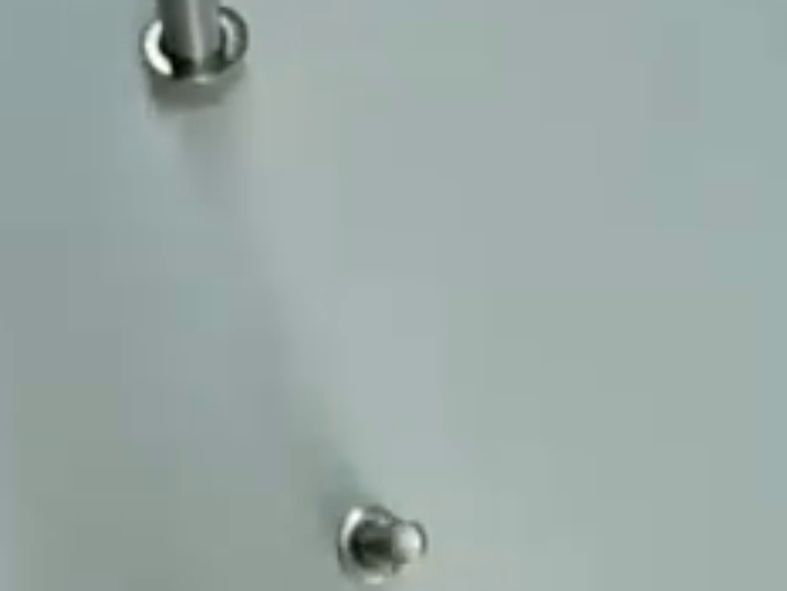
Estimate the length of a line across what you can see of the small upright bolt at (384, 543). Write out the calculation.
Actual size ≈ 2.4 cm
Edge pixels: (339, 543), (427, 543)
Apparent size = 427 - 339 = 88 px
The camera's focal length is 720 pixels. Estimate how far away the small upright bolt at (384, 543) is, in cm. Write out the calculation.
Distance from the camera = focal length * actual size / apparent size = 720 * 2.4 / 88 = 19.6 cm
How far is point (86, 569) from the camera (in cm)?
18.8
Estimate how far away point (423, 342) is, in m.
0.210
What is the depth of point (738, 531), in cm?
19.7
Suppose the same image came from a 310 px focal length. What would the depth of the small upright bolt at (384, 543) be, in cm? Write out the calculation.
Distance from the camera = focal length * actual size / apparent size = 310 * 2.4 / 88 = 8.5 cm
